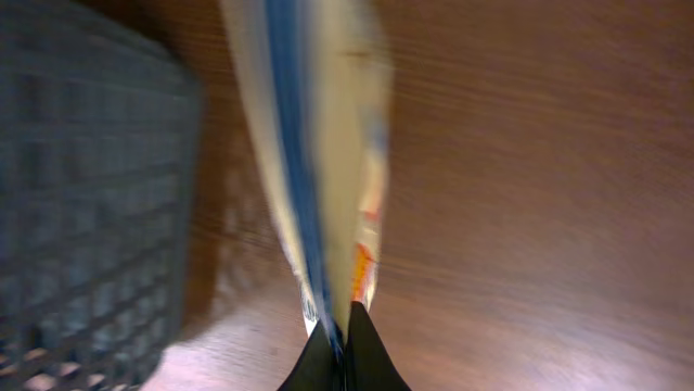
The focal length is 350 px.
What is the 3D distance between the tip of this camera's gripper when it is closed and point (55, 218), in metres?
0.202

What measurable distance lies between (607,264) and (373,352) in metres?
0.294

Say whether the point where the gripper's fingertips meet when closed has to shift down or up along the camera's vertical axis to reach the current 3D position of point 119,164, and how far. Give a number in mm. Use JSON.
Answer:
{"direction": "up", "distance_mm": 56}

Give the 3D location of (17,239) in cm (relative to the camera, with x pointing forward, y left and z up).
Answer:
(18.7, 17.7, -2.3)

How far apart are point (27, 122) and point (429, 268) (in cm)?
29.4

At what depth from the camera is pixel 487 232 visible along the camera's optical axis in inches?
11.76

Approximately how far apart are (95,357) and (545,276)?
0.361 metres

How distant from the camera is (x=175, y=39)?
0.338m

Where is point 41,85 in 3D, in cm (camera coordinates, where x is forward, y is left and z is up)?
(18.4, 16.2, 5.9)

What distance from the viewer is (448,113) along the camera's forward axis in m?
0.289

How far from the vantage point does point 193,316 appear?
0.394 metres

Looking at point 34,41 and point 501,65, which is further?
point 501,65

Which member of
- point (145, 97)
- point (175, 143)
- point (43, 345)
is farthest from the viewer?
point (175, 143)

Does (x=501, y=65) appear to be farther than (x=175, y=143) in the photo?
No

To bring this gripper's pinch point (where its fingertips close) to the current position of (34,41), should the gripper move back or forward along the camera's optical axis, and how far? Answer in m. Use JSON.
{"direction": "forward", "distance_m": 0.087}

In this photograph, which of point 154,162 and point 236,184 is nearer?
point 154,162

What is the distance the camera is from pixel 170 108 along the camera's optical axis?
0.292 m

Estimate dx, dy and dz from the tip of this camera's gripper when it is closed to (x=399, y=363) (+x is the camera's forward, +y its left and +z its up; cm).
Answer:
(24.7, -5.1, -12.8)

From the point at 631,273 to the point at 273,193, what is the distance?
311 millimetres

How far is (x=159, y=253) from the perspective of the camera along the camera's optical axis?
0.319 metres

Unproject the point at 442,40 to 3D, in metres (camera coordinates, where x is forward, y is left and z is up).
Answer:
(0.280, -0.076, 0.125)

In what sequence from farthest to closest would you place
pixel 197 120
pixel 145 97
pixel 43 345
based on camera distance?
pixel 197 120
pixel 145 97
pixel 43 345

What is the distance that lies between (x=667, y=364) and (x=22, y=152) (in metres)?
0.465

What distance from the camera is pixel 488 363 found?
32.0cm

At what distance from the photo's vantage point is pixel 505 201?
0.953ft

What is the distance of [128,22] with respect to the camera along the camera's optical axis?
34.7 cm

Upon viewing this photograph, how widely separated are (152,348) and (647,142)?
1.505ft
